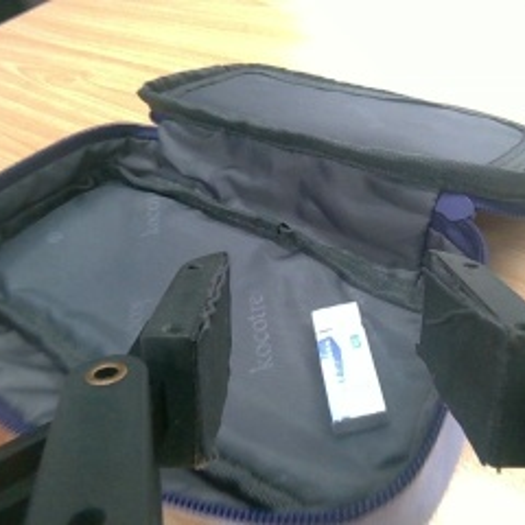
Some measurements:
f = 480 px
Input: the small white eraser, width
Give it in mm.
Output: about 16 millimetres
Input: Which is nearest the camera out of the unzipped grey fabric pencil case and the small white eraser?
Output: the small white eraser
